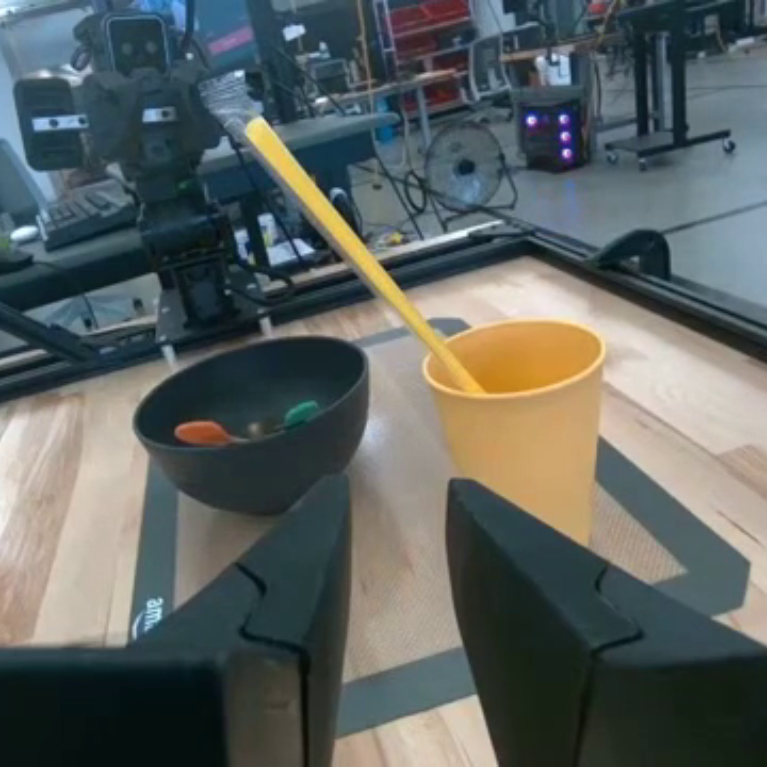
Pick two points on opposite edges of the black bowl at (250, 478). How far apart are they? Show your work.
Physical size ≈ 14.2 cm
Opposite edges: (172, 478), (364, 356)
Size in pixels = √((364 − 172)² + (478 − 356)²) = 227 px
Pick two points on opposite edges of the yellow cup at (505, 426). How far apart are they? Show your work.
Physical size ≈ 6.7 cm
Opposite edges: (441, 422), (596, 434)
Size in pixels = √((596 − 441)² + (434 − 422)²) = 155 px
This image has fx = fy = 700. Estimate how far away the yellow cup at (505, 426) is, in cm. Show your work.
Depth = focal length × physical size / size in pixels = 700 × 6.7 / 155 = 30.3 cm
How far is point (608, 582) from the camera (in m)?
0.071
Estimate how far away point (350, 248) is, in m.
0.223
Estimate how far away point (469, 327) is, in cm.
62.9
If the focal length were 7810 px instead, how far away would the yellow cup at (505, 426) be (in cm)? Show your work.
Depth = focal length × physical size / size in pixels = 7810 × 6.7 / 155 = 337.6 cm
